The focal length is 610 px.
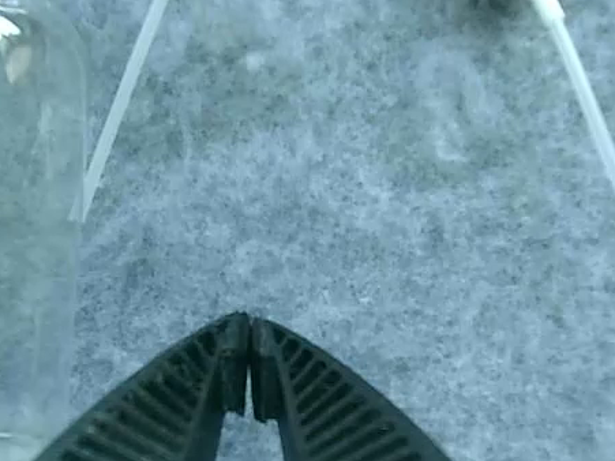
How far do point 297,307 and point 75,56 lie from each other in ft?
0.256

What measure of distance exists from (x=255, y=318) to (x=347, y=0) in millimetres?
76

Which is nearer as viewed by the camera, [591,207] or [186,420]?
[186,420]

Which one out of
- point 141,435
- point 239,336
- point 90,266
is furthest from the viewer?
point 90,266

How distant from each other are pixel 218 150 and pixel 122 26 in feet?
0.125

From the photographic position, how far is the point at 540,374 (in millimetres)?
131

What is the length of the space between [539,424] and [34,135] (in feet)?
0.412

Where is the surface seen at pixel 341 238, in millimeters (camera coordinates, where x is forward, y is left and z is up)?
(136, -8, -2)

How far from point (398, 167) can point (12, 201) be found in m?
0.087

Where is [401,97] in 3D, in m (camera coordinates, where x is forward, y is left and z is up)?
(0.139, -0.021, 0.030)

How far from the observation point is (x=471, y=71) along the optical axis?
0.139 meters

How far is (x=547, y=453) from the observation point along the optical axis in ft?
0.423

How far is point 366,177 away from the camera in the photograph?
0.449ft

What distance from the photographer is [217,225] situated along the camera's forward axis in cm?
13.7

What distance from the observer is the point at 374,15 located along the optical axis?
0.141 metres

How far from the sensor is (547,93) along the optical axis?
0.138 meters

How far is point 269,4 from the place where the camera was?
14.3 cm

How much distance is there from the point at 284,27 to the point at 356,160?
0.117 ft

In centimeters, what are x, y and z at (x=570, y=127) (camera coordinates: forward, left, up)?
(13.7, -5.8, 2.3)

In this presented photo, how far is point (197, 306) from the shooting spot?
0.443 feet

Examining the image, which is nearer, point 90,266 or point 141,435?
point 141,435

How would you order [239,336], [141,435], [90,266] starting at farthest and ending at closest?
[90,266], [239,336], [141,435]

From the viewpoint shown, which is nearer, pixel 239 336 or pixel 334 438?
pixel 334 438
